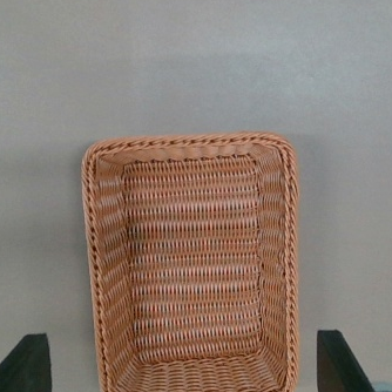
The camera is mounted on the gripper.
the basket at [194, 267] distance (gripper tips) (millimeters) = 428
